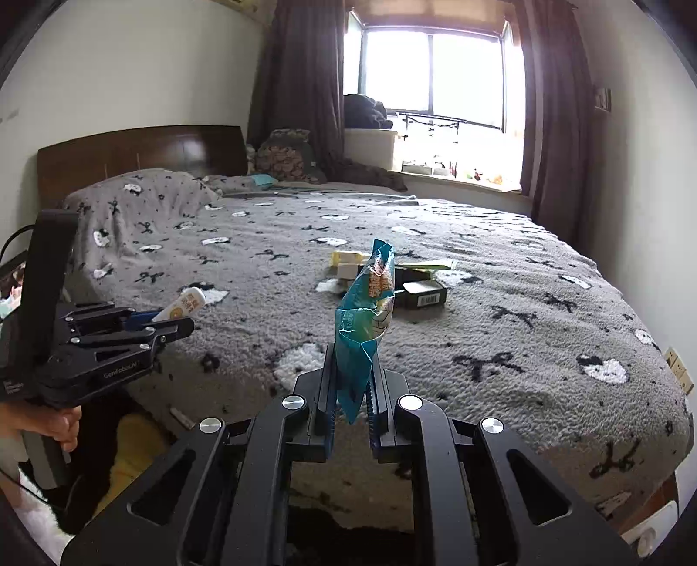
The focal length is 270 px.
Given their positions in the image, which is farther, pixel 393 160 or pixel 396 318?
pixel 393 160

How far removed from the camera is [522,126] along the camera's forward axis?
136.9cm

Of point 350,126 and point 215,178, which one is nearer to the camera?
point 215,178

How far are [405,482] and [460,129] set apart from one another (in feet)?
6.978

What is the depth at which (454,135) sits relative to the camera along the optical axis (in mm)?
1692

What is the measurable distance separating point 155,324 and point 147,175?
1079mm

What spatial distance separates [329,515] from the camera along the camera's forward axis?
0.256 metres

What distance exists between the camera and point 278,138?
1715mm

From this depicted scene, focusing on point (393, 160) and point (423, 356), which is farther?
point (393, 160)

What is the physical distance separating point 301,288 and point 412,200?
929 mm

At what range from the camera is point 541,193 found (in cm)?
133.9

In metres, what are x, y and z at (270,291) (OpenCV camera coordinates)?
(-0.119, 0.008, 0.401)

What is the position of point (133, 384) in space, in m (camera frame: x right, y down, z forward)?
(-0.373, 0.172, 0.333)

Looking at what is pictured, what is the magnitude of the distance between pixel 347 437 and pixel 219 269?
395 mm

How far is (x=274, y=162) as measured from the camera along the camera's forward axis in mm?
1715

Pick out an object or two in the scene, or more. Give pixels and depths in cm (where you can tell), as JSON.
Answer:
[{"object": "window", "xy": [435, 73]}, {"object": "wooden headboard", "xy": [140, 149], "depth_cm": 93.7}, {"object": "crumpled blue snack bag", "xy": [363, 313]}]

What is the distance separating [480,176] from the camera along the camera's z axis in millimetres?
2109

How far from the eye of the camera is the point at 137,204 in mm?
720
